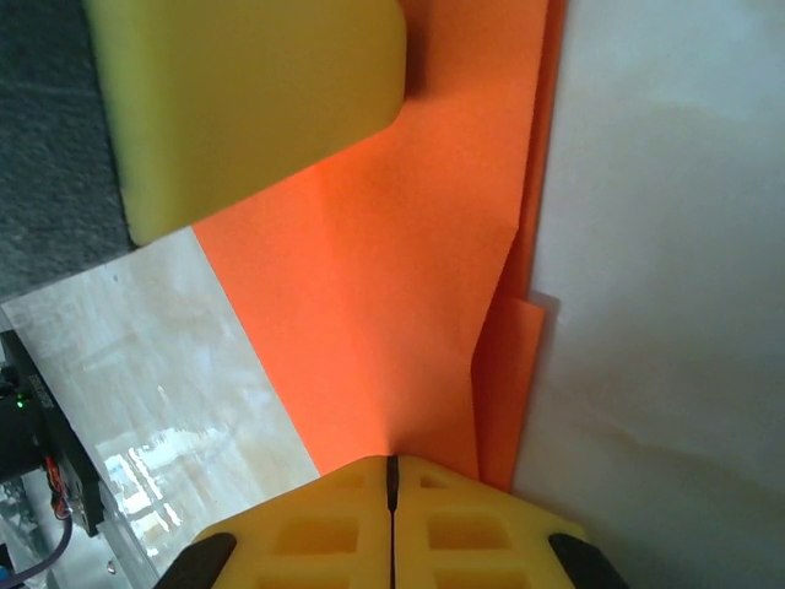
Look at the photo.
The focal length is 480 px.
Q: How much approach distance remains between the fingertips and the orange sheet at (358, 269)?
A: approx. 10 mm
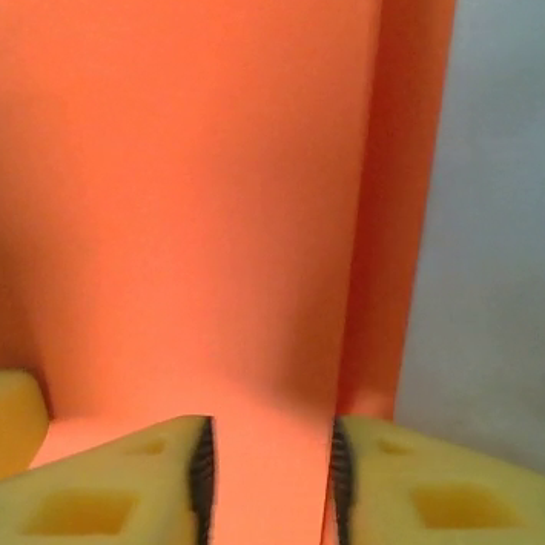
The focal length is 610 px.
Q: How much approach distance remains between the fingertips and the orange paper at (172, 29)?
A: approx. 25 mm
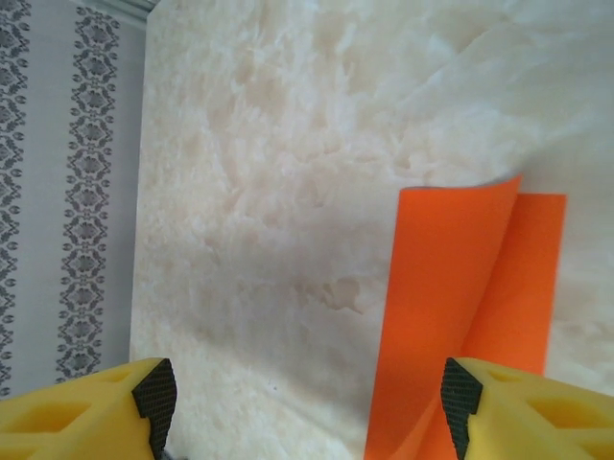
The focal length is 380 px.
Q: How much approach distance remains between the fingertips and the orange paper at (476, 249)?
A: approx. 123 mm
